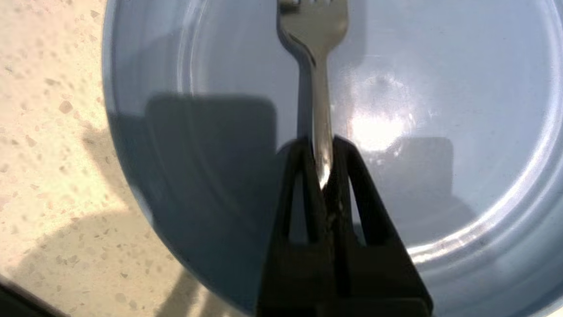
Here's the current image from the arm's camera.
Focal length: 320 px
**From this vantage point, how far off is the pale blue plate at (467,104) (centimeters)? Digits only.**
12.5

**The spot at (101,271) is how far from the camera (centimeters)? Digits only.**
13.8

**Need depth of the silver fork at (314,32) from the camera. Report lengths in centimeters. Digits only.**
12.1

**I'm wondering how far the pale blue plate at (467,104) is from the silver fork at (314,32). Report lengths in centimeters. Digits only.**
6.9

